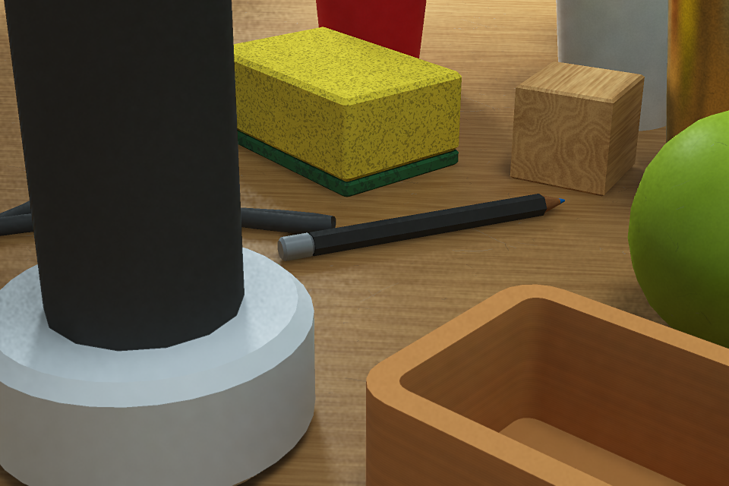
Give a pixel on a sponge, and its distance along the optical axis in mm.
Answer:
(345, 109), 430 mm

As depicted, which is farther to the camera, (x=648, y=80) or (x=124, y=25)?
(x=648, y=80)

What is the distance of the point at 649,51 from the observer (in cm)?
49.7

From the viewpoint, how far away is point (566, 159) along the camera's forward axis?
0.449 metres

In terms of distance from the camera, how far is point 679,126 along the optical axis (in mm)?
408

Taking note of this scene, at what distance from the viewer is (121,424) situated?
0.258m

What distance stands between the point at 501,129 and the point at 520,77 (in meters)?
0.081

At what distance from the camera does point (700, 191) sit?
0.306 metres

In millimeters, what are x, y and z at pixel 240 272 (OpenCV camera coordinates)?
(-31, 8, 290)

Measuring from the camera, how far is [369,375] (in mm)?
254

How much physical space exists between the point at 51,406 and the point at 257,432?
0.048m

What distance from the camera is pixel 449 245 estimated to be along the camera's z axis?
407mm

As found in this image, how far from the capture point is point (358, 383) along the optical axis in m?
0.324

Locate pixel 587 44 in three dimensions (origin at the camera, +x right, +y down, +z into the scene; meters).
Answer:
(0.097, -0.087, 0.504)

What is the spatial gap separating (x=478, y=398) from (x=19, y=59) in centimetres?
13.4

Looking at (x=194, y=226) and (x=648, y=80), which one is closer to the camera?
(x=194, y=226)

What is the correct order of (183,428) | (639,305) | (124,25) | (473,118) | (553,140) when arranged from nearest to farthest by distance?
(124,25) → (183,428) → (639,305) → (553,140) → (473,118)

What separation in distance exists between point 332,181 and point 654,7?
0.159 meters
